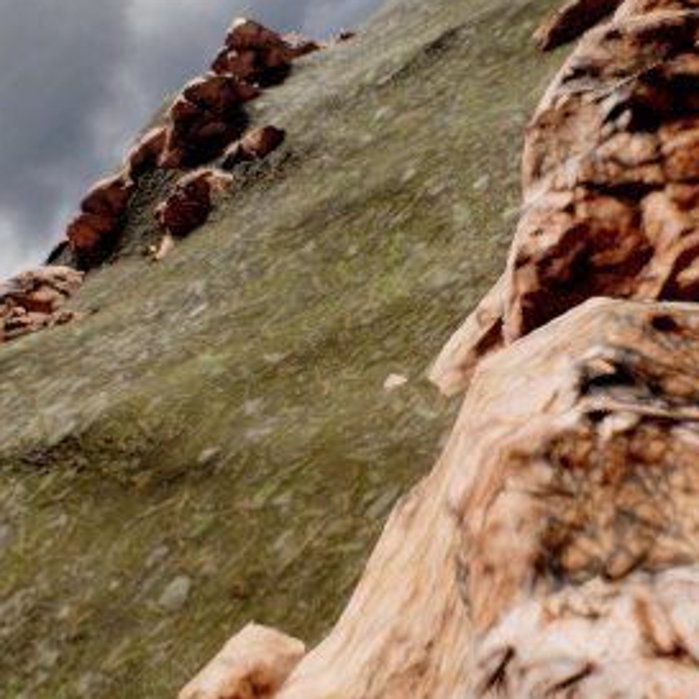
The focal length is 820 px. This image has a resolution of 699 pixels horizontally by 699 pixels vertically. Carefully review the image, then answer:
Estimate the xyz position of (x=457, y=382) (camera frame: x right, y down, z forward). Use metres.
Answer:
(3.74, 1.02, 28.37)

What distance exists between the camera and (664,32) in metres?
27.2

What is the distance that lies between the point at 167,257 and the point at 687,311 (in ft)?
165

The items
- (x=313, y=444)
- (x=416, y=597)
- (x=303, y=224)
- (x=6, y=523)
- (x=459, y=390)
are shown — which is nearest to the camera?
(x=416, y=597)

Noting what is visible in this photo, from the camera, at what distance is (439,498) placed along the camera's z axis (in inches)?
756

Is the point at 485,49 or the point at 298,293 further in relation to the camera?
the point at 485,49

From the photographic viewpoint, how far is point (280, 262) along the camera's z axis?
48.5m

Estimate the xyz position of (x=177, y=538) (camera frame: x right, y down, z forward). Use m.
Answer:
(-6.11, 6.63, 30.37)

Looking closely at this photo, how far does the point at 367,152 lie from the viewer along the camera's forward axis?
178ft

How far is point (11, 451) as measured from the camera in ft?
141

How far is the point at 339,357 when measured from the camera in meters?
34.3

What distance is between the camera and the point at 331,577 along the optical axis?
2466 centimetres

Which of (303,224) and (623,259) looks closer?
(623,259)

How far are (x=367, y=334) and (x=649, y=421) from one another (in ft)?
70.0

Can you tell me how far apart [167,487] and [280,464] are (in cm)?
576

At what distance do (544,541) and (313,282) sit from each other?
30801 millimetres

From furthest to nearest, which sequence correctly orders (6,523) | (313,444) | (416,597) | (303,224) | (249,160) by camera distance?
(249,160) → (303,224) → (6,523) → (313,444) → (416,597)

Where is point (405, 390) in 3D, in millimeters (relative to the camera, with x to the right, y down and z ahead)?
(2086, 1345, 29915)

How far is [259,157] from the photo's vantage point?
6401 cm

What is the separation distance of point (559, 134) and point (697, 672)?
19685mm

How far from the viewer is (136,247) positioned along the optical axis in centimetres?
7035

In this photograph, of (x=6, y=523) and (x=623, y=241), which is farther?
(x=6, y=523)

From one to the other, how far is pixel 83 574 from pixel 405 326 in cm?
1551
